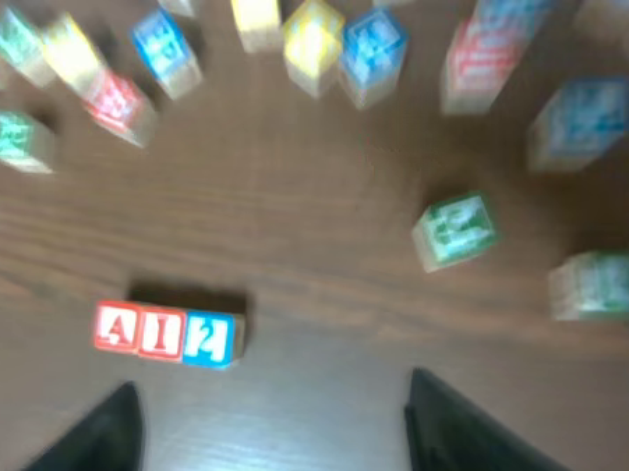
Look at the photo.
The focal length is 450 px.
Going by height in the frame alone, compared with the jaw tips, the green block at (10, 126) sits higher.
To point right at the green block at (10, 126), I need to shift 18.4 centimetres left and 1.7 centimetres up.
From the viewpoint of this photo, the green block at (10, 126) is 32.5 centimetres away.
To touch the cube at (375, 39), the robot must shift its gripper 6.8 centimetres right, 7.3 centimetres up and 23.3 centimetres forward.
